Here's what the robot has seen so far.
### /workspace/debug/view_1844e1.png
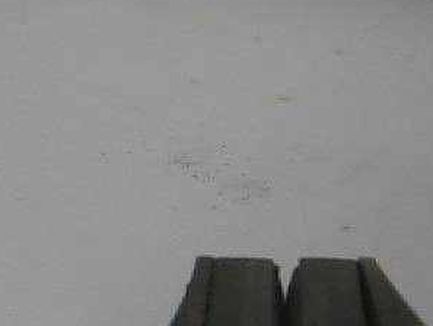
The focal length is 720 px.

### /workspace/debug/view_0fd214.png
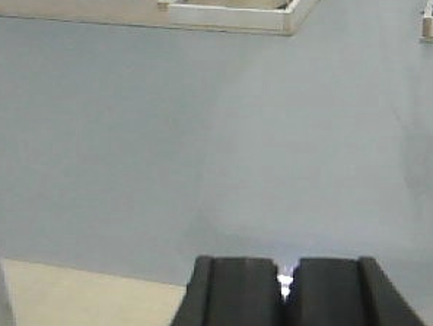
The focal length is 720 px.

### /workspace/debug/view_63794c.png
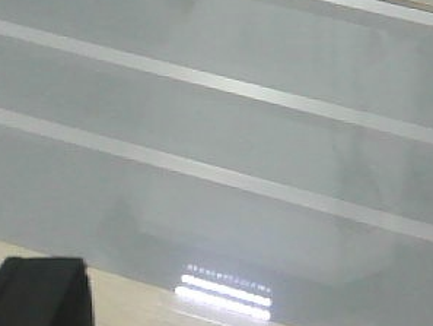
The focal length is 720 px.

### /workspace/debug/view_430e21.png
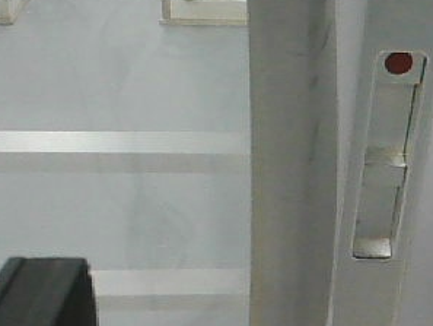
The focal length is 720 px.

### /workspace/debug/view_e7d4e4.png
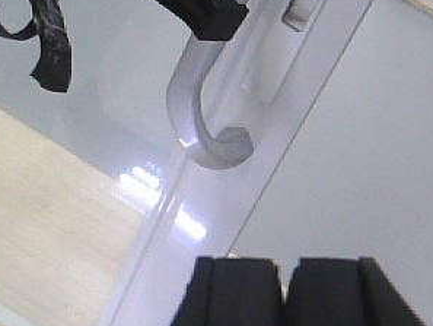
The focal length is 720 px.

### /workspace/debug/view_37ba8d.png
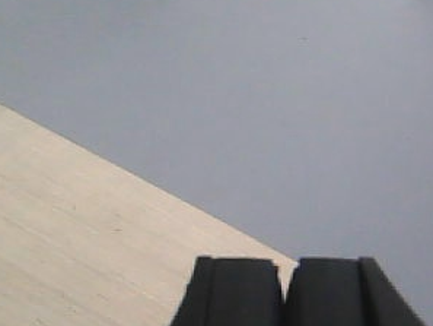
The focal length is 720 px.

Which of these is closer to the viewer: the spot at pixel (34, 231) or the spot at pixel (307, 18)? spot at pixel (34, 231)
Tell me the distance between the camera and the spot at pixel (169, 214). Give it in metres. 1.53
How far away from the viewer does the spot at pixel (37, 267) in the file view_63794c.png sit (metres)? 0.12
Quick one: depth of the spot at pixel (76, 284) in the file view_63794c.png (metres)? 0.11
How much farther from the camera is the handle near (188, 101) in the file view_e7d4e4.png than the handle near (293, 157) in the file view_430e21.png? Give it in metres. 0.31
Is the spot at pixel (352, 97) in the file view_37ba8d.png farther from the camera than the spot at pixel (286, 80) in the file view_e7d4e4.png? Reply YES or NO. YES.
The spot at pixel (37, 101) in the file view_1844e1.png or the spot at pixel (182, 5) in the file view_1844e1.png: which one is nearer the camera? spot at pixel (37, 101) in the file view_1844e1.png
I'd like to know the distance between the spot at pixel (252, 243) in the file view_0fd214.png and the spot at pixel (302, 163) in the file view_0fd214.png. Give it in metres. 0.11
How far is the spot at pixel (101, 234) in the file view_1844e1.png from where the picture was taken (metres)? 1.75
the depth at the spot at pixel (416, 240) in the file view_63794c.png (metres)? 0.43
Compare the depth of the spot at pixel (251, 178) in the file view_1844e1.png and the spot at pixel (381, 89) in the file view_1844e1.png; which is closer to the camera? spot at pixel (251, 178) in the file view_1844e1.png
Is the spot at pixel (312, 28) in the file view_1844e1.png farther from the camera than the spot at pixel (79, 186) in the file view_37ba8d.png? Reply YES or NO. YES.
